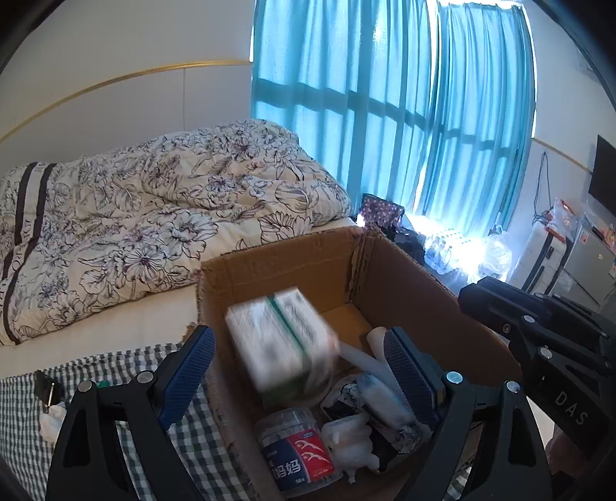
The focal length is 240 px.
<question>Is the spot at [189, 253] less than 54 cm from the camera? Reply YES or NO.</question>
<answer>YES.</answer>
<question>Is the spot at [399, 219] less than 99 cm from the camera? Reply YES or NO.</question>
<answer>NO.</answer>
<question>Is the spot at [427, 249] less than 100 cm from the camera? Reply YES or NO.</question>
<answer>NO.</answer>
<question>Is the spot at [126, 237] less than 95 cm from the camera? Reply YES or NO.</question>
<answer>YES.</answer>
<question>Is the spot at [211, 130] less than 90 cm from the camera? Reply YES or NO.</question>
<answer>YES.</answer>
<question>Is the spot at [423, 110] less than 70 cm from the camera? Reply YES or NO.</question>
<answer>NO.</answer>
